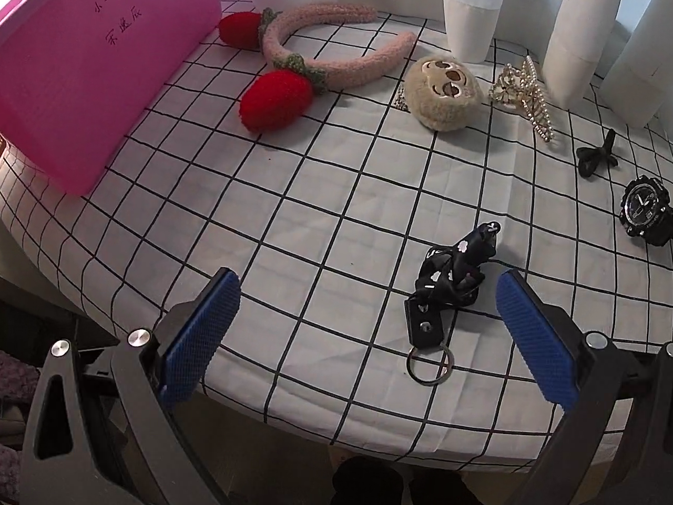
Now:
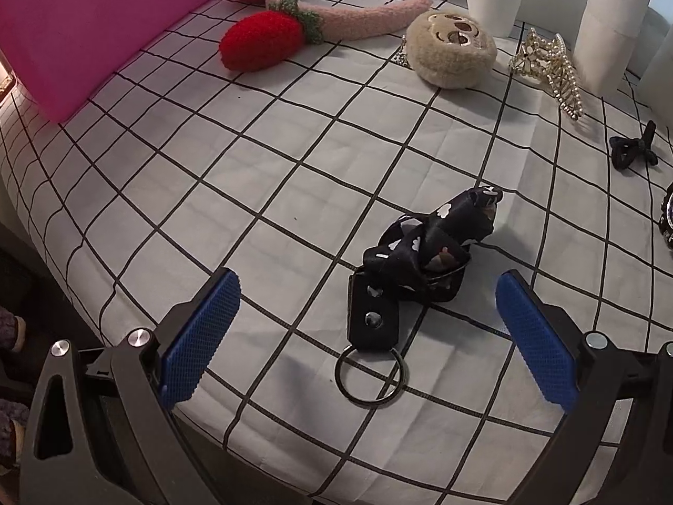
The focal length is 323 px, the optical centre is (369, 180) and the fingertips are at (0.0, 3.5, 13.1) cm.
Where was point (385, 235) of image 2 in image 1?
[423, 268]
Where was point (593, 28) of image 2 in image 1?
[560, 53]
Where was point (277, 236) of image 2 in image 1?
[341, 279]
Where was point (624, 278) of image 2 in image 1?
[593, 265]
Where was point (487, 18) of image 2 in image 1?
[465, 48]
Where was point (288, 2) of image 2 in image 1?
[295, 62]
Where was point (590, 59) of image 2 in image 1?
[558, 80]
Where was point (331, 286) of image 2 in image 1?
[390, 309]
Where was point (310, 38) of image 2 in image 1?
[318, 90]
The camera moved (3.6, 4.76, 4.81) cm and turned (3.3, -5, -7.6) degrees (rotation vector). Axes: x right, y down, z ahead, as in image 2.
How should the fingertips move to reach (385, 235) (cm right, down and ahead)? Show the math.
Match in image 1: (423, 268)
Lens distortion: small
Corrected for the turn = (423, 268) rotated by (-3.3, 5, 7.6) degrees = (440, 299)
Disparity in y = 299 - 235 = 64 px
Pixels from centre = 299 - 180 = 119 px
Depth = (focal length * move down - pixels from centre * move ahead) / disparity = (323 * 4.76 - 119 * 4.81) / 64 = (1537.48 - 572.39) / 64 = 965.09 / 64 = 15.1 cm
Right of the camera = (x - centre x) * depth / focal length = (385 - 369) * 15.1 / 323 = 0.7 cm
Down from the camera = (y - centre y) * depth / focal length = (235 - 180) * 15.1 / 323 = 2.6 cm
From the fingertips = (right, down, depth) - fingertips = (0.7, 2.6, 15.1) - (0.0, 3.5, 13.1) = (0.7, -0.9, 2.0) cm
If I closed now, would that point be between the fingertips? no
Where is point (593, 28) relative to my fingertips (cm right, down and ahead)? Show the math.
Match in image 1: (560, 53)
Lens distortion: too large to triangulate
Depth by eye ~ 20.8 cm
Right of the camera ~ 19.6 cm
Down from the camera ~ -13.2 cm
From the fingertips = (right, down, depth) - fingertips = (19.6, -13.2, 20.8) - (0.0, 3.5, 13.1) = (19.6, -16.7, 7.7) cm
If I closed now, would that point be between the fingertips? no
